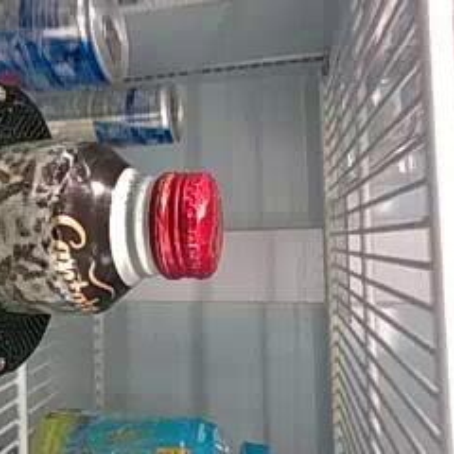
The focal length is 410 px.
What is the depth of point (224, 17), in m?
0.374
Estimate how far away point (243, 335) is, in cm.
49.7
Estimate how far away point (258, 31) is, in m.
0.399
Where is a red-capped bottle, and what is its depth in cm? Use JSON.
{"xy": [27, 229], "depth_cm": 12.3}
